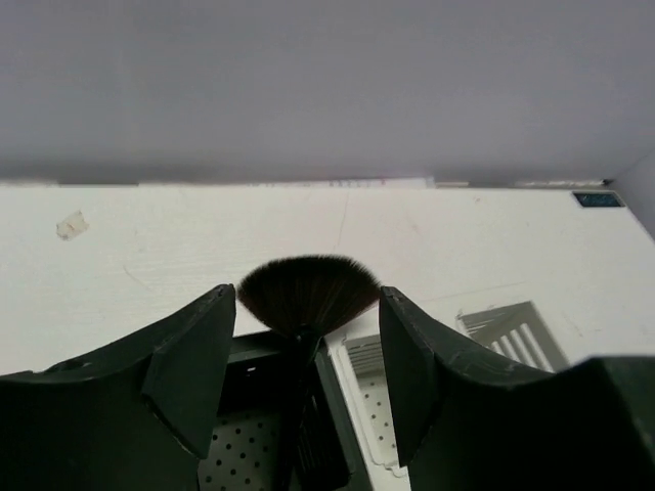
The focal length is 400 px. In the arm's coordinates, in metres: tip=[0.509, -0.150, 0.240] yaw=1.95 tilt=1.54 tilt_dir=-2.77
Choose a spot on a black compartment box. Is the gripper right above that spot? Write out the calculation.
Black compartment box: at (256, 410)
Where the gripper would land: (235, 427)
Error right in the picture: about 0.015 m
Error up in the picture: about 0.013 m
Picture right, in the arm's axes = (cos(yaw), sin(yaw)) = (cos(1.95), sin(1.95)) = (-0.370, 0.929)
Picture up, in the arm's axes = (-sin(yaw), cos(yaw)) = (-0.929, -0.370)
Move = error right * picture right + error up * picture up = 0.015 * (-0.370, 0.929) + 0.013 * (-0.929, -0.370) = (-0.018, 0.009) m
New position = tip + move = (0.509, -0.150) + (-0.018, 0.009) = (0.491, -0.141) m
Length of the move = sqrt((-0.018)^2 + 0.009^2) = 0.02012 m
Lined up (within 0.02 m)? 0.02012 >= 0.02, so no
